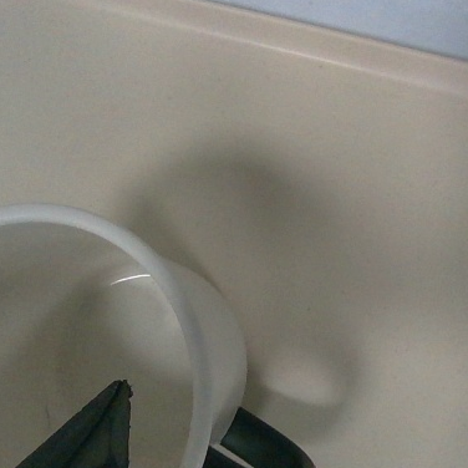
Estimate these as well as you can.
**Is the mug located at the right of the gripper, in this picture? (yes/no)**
no

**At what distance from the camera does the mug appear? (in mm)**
187

